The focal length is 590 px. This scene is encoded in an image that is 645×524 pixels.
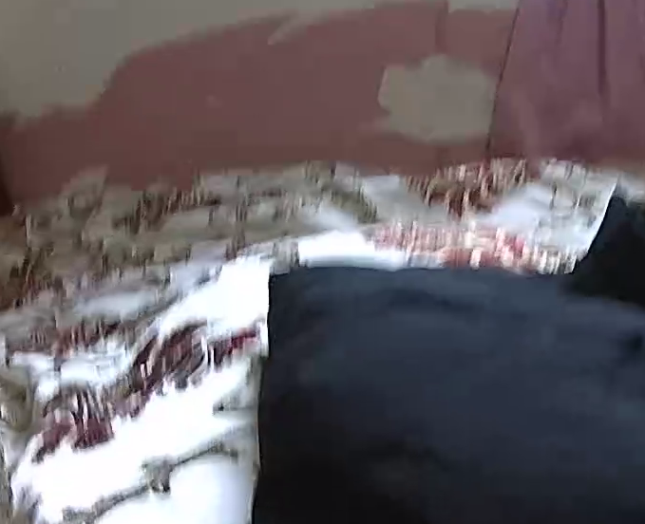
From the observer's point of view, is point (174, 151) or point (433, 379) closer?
point (433, 379)

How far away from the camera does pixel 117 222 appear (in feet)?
3.008

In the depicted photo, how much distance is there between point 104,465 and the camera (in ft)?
0.825

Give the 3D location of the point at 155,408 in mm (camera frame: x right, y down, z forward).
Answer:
(-93, 72, 304)

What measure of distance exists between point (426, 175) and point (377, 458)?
2.382 feet

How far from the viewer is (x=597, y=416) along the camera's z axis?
13.0 centimetres

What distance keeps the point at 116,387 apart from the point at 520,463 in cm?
32.1

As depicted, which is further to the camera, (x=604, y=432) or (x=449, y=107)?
(x=449, y=107)

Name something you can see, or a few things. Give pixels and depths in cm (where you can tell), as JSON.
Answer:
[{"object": "large dark navy padded coat", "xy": [592, 427], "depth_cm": 12.6}, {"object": "white floral sheet", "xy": [22, 446]}]

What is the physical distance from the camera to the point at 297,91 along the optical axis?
3.692 feet

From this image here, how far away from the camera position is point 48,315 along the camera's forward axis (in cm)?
73.6

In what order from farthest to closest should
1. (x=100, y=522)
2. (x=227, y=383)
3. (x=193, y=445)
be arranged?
(x=227, y=383) > (x=193, y=445) > (x=100, y=522)

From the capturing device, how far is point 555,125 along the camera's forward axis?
1.025m

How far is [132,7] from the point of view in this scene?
1.110 m

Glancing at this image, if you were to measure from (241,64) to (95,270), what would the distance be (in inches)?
19.98

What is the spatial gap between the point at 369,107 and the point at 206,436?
95.3 cm

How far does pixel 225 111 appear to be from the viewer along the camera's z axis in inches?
45.53

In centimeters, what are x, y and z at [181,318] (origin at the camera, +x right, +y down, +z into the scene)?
(-10.7, 3.7, 44.0)
